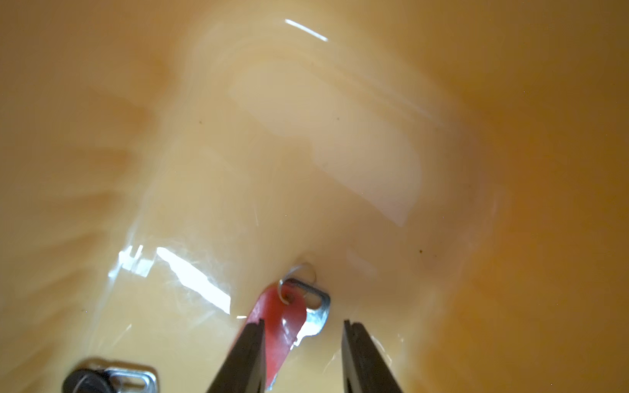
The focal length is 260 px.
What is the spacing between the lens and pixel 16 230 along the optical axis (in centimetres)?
6.8

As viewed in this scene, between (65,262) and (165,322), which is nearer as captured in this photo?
(65,262)

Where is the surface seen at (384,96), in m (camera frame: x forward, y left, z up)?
(0.103, -0.028, 0.037)

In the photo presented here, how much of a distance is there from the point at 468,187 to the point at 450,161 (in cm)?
1.4

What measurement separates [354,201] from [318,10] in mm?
69

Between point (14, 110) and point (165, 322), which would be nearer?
point (14, 110)

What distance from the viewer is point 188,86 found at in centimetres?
9.6

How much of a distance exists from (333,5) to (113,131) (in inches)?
3.42

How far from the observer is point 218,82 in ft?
0.32

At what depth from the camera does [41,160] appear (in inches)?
2.59

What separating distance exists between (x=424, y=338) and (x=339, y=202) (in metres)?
0.07

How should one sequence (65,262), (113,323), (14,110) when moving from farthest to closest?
(113,323)
(65,262)
(14,110)

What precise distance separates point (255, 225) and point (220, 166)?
0.03 metres

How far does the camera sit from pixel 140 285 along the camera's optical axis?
10.6 cm

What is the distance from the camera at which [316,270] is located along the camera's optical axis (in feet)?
0.36

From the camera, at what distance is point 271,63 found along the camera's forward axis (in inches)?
3.81

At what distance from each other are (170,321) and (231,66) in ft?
0.33

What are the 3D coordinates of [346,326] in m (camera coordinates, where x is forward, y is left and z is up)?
(0.101, -0.012, -0.047)

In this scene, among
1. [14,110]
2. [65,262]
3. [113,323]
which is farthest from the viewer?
[113,323]

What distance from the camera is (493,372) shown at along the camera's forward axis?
0.332 feet

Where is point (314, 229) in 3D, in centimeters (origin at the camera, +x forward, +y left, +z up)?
(10.8, 0.0, -1.3)

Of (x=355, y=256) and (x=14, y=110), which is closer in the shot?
(x=14, y=110)

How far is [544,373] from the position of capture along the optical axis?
88mm
